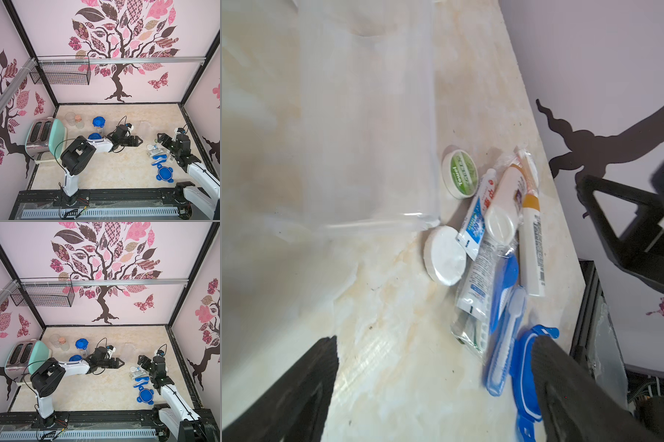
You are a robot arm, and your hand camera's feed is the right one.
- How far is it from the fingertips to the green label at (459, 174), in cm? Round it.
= 18
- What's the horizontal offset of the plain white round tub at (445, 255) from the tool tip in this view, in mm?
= right by 11
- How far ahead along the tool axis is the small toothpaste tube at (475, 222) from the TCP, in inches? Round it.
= 6
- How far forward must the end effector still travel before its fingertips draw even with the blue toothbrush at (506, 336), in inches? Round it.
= 4
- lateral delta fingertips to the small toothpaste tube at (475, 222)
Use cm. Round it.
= right by 4
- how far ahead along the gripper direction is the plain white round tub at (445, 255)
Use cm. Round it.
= 11
